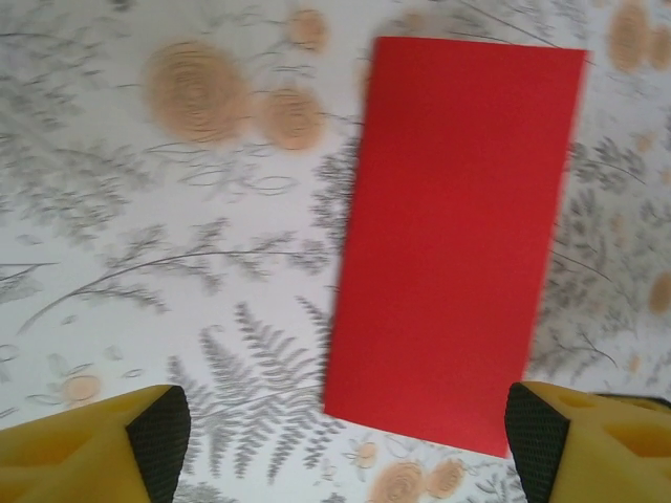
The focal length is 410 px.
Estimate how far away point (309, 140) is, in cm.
19.1
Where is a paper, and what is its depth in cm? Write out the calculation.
Location: (456, 241)
Edge pixels: (410, 436), (481, 43)
Size in the image = √((481 − 410)² + (436 − 43)²) = 399 px
Actual size ≈ 19.1 cm
Depth = focal length × actual size / size in the image = 410 × 19.1 / 399 = 19.6 cm
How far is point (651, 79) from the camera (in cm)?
29.8
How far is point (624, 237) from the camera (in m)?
0.319
